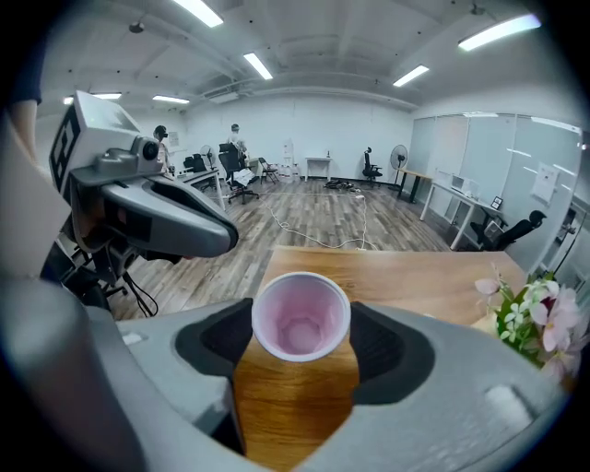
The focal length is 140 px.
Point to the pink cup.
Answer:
(300, 316)

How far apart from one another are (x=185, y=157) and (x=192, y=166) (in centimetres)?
126.9

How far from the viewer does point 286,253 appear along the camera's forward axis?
34.1 centimetres

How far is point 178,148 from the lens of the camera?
3.988 meters

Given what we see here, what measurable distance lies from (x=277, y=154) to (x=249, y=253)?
4.108 m

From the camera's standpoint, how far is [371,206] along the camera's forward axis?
2.655 meters

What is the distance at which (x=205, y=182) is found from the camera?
13.694 feet

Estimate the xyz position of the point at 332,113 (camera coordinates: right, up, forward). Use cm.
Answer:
(107.6, 376.2, 354.8)

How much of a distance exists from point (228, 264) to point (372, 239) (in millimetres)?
1771

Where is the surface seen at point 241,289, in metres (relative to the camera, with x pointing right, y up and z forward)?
(-0.490, -0.490, 1.100)

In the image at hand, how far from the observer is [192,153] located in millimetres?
4573

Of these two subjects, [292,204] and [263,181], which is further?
[263,181]

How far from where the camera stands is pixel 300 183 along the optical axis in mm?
4121

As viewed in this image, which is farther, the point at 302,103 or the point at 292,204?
the point at 302,103

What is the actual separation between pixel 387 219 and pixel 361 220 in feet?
1.750

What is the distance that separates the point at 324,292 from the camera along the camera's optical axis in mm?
116

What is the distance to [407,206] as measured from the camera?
2.818 meters
